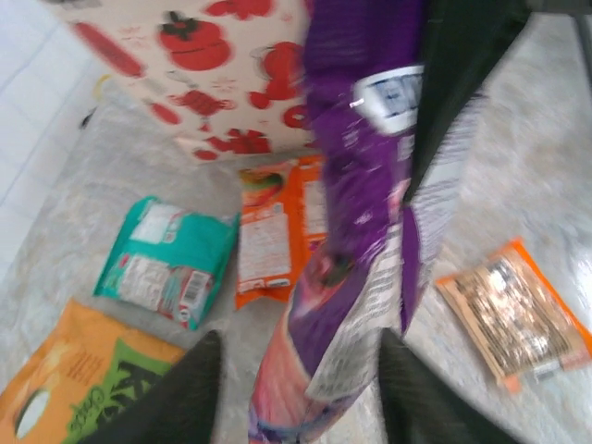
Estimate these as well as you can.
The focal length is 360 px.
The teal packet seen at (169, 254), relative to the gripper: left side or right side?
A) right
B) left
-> B
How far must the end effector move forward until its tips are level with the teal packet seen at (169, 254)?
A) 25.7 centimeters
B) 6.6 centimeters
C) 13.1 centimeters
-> A
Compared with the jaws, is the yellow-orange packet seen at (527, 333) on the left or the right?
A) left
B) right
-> B
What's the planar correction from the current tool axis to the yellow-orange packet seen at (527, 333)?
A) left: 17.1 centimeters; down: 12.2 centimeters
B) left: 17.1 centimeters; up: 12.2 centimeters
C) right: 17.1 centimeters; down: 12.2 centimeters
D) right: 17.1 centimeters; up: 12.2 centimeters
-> C
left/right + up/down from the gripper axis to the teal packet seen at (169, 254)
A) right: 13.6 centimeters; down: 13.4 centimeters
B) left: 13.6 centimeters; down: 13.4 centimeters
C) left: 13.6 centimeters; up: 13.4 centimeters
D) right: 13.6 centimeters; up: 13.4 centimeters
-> B
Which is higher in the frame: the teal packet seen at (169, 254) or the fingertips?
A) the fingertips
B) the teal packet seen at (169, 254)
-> B
